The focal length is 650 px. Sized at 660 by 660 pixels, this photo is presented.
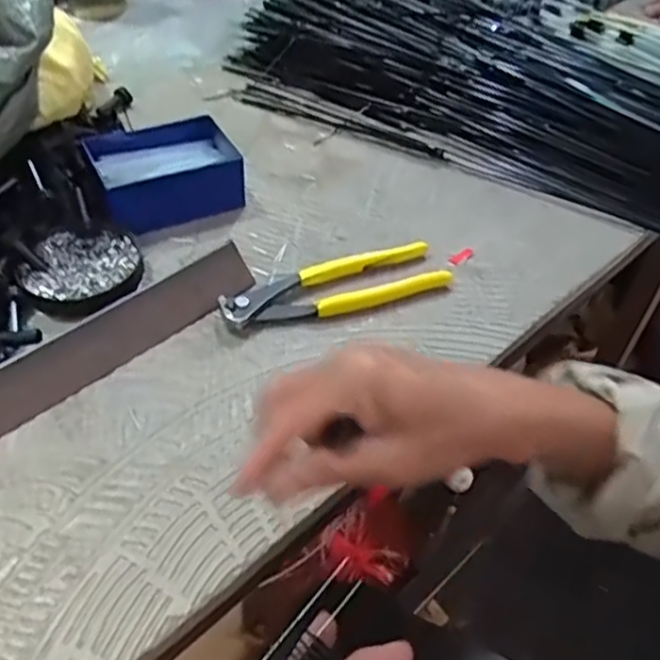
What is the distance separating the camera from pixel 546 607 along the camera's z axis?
1070 millimetres

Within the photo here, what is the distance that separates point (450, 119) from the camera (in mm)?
649

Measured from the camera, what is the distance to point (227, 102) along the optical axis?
67.8 cm

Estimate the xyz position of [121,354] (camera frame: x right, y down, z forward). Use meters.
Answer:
(-0.134, 0.016, 0.416)

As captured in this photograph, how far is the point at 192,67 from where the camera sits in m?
0.733

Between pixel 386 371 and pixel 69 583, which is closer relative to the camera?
pixel 386 371

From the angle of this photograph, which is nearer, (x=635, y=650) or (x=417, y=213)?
(x=417, y=213)

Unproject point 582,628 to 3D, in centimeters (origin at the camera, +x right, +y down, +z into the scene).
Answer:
(40.9, 48.4, 105.5)

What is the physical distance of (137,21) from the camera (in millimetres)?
843

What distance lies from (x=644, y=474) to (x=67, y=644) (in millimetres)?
274

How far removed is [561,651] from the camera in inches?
41.92

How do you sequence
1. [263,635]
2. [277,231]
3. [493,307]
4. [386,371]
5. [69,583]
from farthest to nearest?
[263,635] > [277,231] > [493,307] > [69,583] > [386,371]

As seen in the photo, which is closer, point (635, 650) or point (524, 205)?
point (524, 205)

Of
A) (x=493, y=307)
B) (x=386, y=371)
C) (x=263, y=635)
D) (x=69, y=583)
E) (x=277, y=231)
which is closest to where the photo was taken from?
(x=386, y=371)

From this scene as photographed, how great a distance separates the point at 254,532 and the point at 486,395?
14.5cm

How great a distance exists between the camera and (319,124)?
65.8 centimetres

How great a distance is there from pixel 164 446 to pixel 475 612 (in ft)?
2.904

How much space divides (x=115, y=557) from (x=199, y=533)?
42 mm

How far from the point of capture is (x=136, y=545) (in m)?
0.331

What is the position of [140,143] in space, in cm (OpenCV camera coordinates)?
(-15.7, -15.4, 53.9)

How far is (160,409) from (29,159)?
9.51 inches

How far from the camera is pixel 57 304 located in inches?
17.58

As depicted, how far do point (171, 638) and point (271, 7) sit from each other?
69.0 cm
